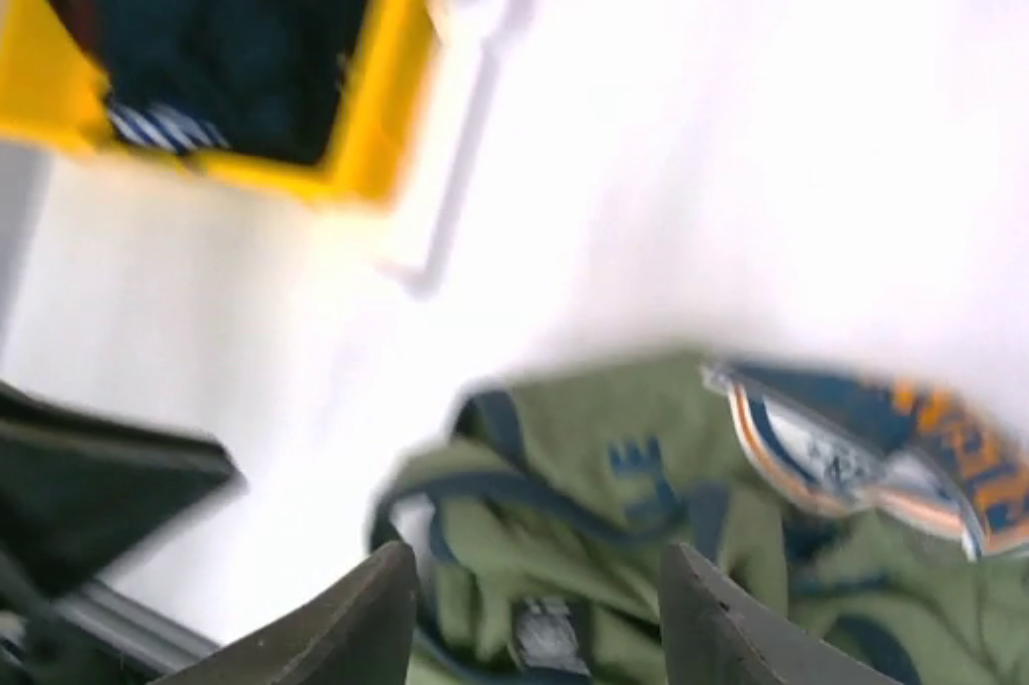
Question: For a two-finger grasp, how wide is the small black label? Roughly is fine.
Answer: 0.04 m

